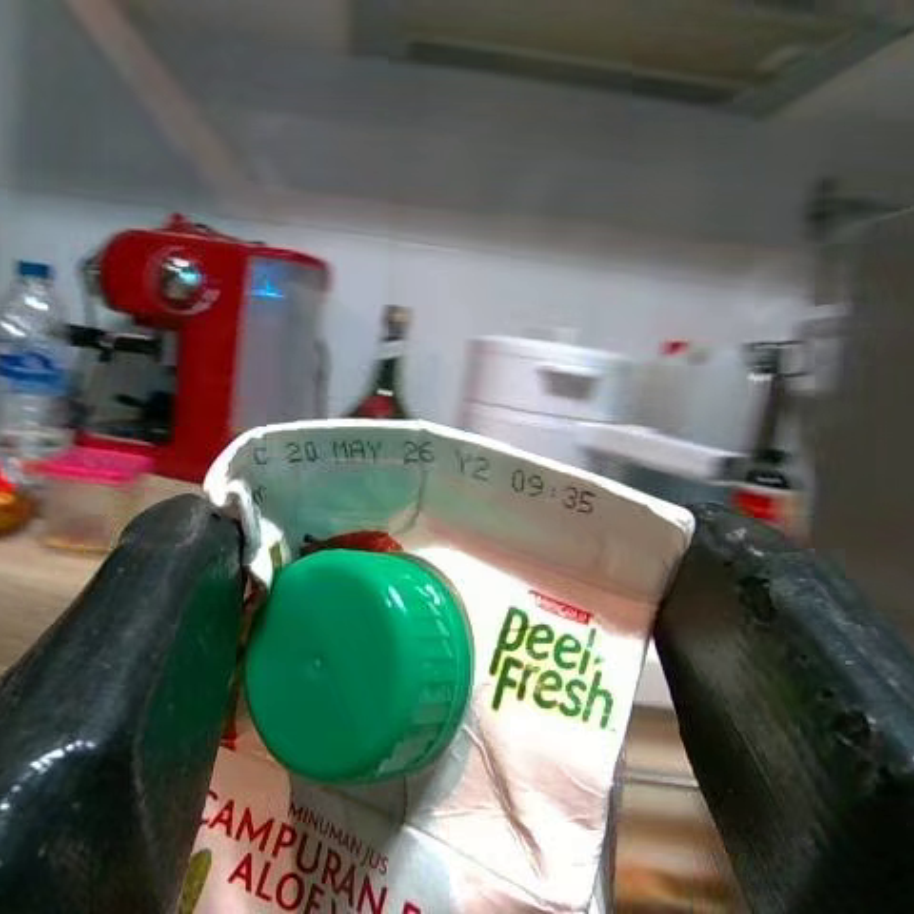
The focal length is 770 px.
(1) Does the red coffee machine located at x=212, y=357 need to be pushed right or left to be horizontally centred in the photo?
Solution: Right
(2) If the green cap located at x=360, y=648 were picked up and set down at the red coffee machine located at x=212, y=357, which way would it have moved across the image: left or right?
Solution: Left
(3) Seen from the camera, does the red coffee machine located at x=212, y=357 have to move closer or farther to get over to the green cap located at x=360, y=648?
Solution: Closer
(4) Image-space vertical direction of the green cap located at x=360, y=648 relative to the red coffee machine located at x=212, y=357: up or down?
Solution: Down
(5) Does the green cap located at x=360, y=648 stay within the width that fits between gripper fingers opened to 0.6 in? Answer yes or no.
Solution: No
